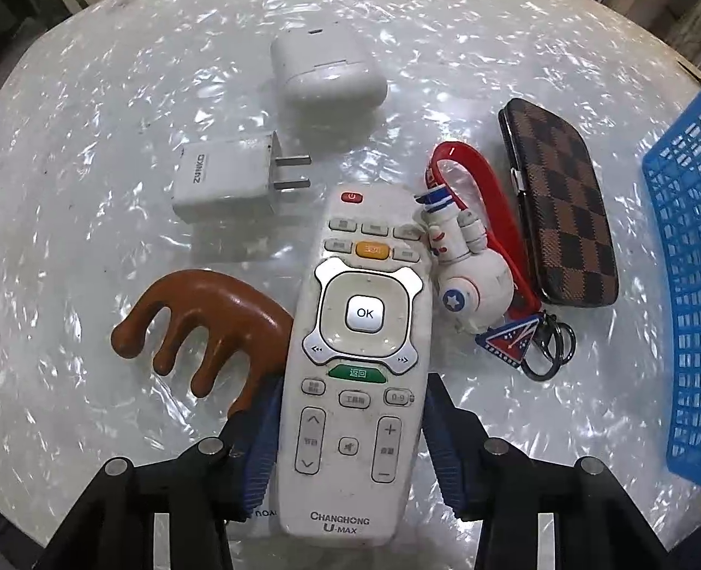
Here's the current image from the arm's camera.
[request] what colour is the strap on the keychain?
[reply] The keychain strap is red.
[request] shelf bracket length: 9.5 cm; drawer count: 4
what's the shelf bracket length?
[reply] The shelf bracket is 9.5 cm long.
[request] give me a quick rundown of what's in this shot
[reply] A robot gripper is over a table with a clear plastic cover, with a remote, a charger plug, a small white case, a brown comb-like massager, a keychain, a checkered case and part of a blue basket in view.
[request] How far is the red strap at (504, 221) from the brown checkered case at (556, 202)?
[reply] 0.025 m
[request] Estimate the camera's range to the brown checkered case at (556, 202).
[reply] 0.119 m
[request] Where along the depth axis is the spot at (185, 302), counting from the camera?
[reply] 0.117 m
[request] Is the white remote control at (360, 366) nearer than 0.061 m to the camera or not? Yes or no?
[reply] no
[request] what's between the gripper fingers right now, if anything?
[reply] The lower part of the white remote is between the fingers.
